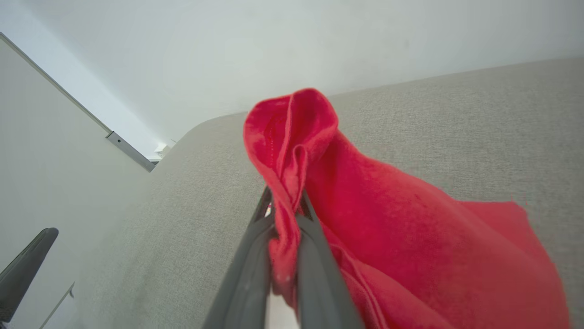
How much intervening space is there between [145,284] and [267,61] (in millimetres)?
530

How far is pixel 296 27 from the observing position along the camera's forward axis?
490 mm

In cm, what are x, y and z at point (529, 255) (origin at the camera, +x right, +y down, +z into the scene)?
(16.0, 6.2, 14.3)

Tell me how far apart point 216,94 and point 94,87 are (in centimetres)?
67.1

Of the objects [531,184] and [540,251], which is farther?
[531,184]

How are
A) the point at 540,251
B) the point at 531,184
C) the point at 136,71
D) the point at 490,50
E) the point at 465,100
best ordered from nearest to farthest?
the point at 540,251 → the point at 531,184 → the point at 465,100 → the point at 490,50 → the point at 136,71

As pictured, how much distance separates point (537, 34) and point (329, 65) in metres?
0.363

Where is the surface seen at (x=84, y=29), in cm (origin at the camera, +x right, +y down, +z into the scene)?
(-73.5, -47.4, 75.5)

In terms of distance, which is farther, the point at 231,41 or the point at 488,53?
the point at 231,41

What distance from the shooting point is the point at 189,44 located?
0.633m

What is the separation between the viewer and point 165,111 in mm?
930

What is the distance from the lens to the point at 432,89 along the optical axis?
0.322 meters

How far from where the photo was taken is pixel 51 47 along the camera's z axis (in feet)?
2.520

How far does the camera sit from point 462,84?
305 millimetres

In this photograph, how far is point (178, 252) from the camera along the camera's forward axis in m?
0.285

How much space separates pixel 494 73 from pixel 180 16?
2.260 feet

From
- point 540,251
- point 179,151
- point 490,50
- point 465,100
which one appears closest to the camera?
point 540,251

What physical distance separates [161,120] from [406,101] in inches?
40.08

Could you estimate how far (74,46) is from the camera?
852 mm

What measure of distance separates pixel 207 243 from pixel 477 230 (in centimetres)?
26.7

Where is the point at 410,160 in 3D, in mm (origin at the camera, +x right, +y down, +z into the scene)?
(126, -3, 237)

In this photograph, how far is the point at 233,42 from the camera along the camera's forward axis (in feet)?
1.888
